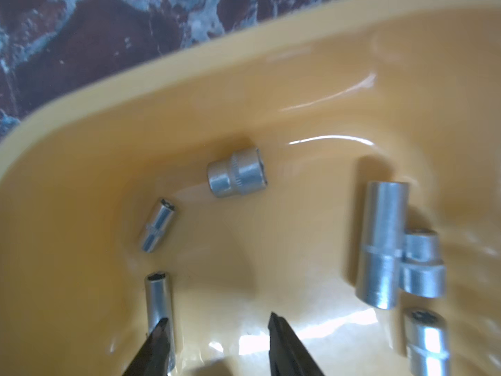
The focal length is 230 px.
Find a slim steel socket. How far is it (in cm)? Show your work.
Pixel: (383, 232)
Edges: (375, 307), (388, 182)
Size in pixels = √((388 - 375)² + (307 - 182)²) = 126 px
Actual size ≈ 4.8 cm
Depth = focal length × actual size / size in pixels = 230 × 4.8 / 126 = 8.8 cm
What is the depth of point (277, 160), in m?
0.11
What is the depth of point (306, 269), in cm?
11.0
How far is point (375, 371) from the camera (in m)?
0.11
